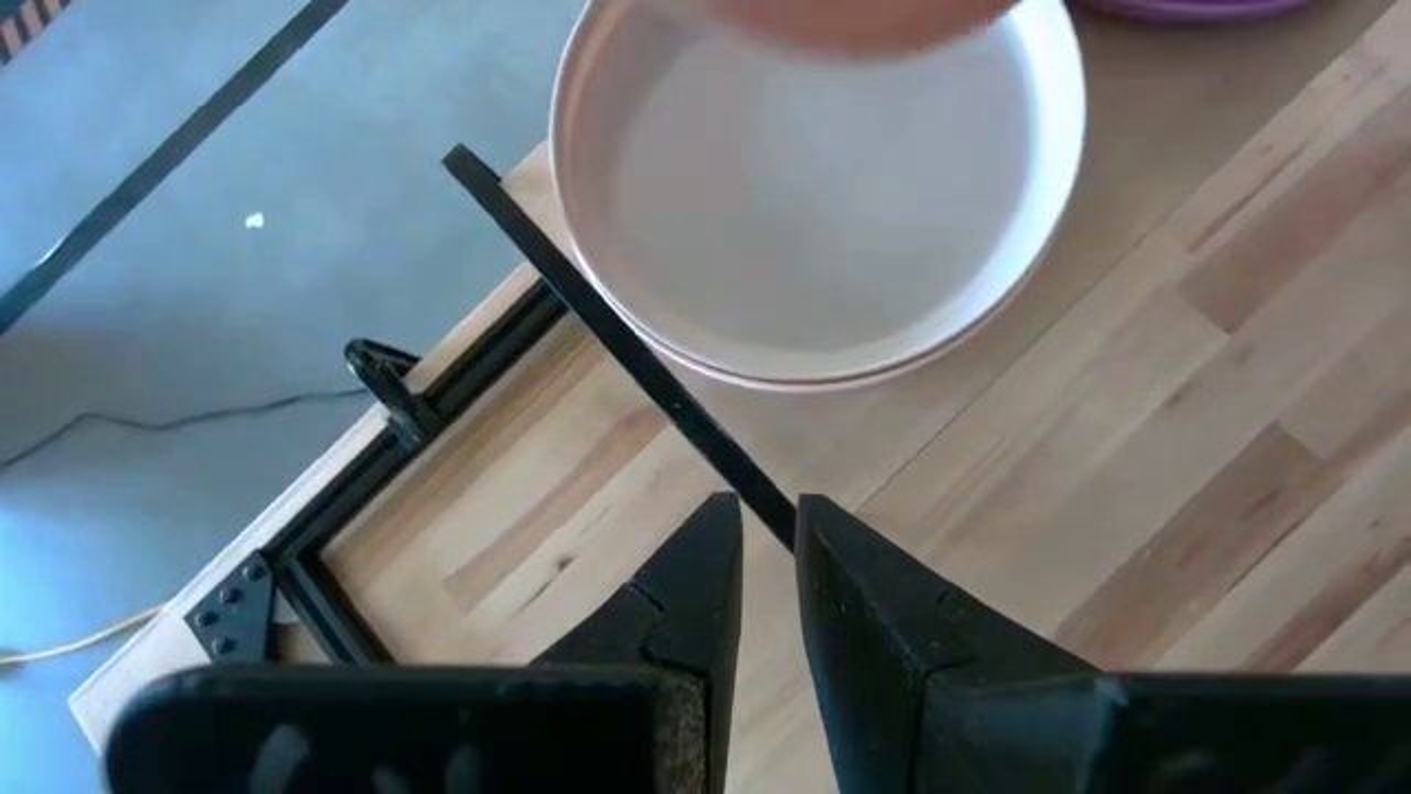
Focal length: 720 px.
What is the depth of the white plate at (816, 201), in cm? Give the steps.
Actual size ≈ 17.7 cm
Edge pixels: (561, 192), (1068, 192)
Apparent size = 1068 - 561 = 507 px
Distance from the camera = focal length * actual size / apparent size = 720 * 17.7 / 507 = 25.1 cm
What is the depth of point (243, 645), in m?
0.418
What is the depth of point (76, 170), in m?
1.583
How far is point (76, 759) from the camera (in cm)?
135.8
